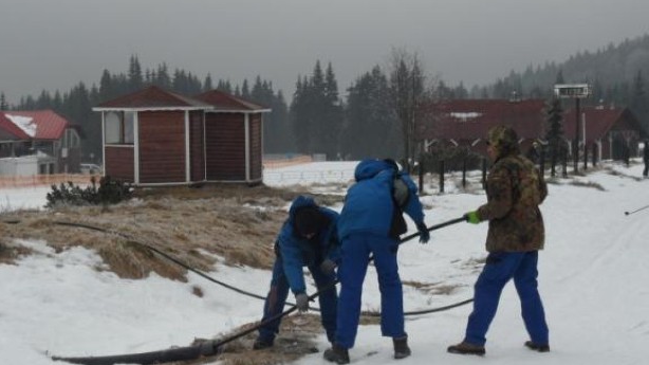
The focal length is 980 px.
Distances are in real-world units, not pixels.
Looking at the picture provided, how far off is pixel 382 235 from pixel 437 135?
6968 centimetres

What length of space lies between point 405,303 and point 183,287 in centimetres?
284

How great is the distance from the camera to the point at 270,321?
355 inches

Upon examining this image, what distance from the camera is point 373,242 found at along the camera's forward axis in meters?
8.41

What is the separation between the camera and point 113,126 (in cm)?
3256

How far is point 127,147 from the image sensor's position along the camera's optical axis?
31.9 metres

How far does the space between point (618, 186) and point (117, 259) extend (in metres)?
27.6

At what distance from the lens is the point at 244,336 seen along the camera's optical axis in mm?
9823

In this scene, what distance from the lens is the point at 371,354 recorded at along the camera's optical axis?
8824 millimetres

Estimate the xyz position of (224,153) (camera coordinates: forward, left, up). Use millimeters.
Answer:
(33354, 3408, 974)

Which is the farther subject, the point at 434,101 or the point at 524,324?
the point at 434,101

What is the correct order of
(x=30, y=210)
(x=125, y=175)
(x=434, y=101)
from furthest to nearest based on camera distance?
(x=434, y=101) → (x=125, y=175) → (x=30, y=210)

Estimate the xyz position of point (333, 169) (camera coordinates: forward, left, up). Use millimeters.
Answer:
(62412, -566, 806)

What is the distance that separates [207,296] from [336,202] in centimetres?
1307

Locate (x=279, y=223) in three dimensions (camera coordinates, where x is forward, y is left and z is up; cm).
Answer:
(1979, 91, -83)

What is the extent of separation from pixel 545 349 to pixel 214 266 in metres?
6.34

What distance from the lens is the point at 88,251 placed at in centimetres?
1230

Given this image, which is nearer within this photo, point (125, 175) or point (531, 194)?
point (531, 194)

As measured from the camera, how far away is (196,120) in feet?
106

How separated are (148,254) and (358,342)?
4.38m

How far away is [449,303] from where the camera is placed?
12546 mm

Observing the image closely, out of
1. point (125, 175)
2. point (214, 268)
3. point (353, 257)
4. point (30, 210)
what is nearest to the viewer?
point (353, 257)

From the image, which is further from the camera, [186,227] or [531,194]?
[186,227]
